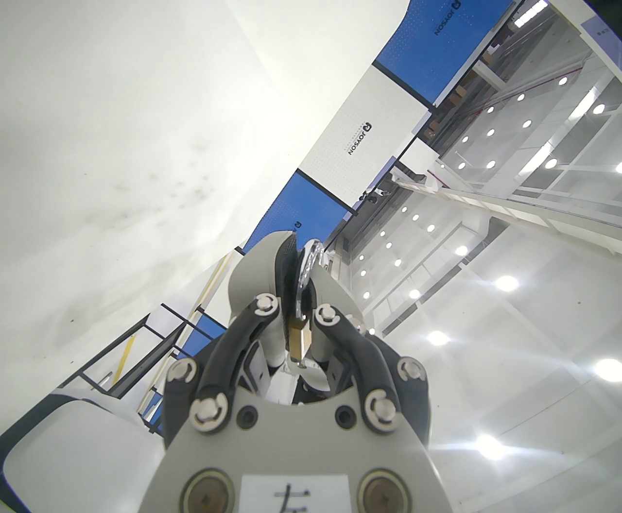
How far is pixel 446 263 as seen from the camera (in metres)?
8.273

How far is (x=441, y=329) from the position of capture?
7.368 meters

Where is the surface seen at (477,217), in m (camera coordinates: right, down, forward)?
(6.372, -1.414, 8.227)

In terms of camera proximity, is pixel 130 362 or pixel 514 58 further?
pixel 514 58

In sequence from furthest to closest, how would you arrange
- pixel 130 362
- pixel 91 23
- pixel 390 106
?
pixel 130 362
pixel 390 106
pixel 91 23

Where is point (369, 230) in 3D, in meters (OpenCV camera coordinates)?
(3.115, -1.196, 10.768)

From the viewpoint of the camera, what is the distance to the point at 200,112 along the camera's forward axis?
0.140m

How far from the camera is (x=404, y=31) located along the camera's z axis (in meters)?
2.176

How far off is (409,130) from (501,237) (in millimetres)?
7255

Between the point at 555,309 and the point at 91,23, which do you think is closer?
the point at 91,23

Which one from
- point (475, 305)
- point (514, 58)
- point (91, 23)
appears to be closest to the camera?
point (91, 23)

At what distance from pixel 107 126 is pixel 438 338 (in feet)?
28.993

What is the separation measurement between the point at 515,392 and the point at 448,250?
4.821m

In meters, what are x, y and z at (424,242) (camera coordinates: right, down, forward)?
(4.768, -0.551, 8.990)

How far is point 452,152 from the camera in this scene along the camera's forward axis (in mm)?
9482

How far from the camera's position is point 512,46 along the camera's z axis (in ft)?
27.700

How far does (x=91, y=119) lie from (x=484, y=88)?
1427.5 centimetres

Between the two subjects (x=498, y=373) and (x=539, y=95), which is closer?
(x=498, y=373)

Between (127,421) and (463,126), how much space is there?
44.097ft

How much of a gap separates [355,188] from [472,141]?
10.115 metres

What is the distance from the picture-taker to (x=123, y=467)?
331mm

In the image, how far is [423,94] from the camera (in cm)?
234.2

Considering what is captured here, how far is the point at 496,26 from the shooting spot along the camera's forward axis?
2061 millimetres
